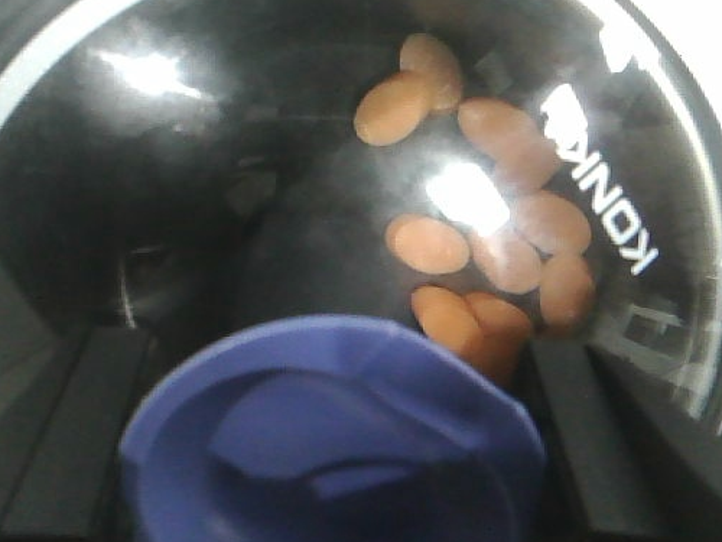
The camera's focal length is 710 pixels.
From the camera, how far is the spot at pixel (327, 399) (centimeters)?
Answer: 7.8 centimeters
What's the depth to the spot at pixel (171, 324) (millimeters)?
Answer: 216 millimeters
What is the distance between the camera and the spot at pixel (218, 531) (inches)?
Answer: 3.3 inches
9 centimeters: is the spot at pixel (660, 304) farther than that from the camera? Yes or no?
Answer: yes
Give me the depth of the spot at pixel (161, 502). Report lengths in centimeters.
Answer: 8.3 centimeters
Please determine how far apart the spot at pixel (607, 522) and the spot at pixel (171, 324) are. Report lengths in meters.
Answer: 0.162 meters
